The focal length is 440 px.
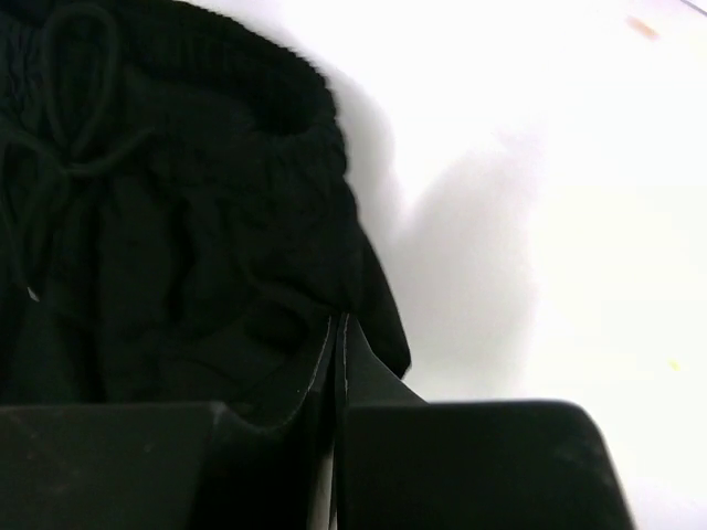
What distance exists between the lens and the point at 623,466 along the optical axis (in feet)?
0.723

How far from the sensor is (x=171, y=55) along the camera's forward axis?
0.603 feet

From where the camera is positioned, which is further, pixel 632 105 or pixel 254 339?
pixel 254 339

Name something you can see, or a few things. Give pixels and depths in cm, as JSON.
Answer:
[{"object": "drawstring waistband", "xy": [199, 122], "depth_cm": 18.3}]

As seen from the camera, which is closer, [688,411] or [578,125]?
[578,125]

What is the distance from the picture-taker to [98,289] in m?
0.217

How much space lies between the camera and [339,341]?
116mm

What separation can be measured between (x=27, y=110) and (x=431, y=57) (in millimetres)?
188

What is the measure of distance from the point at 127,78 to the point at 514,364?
219 mm

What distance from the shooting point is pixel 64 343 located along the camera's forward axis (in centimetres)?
22.6

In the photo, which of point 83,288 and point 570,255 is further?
point 83,288

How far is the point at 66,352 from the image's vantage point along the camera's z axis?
0.745 feet

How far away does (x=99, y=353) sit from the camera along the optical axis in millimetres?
225

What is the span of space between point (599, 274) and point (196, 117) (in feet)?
0.608

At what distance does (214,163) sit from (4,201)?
0.120 meters

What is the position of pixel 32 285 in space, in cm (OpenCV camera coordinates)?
(-16.9, 0.9, 22.5)

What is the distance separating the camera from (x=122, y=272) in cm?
21.2

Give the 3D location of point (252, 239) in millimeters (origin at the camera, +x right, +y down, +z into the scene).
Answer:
(-43, -12, 184)
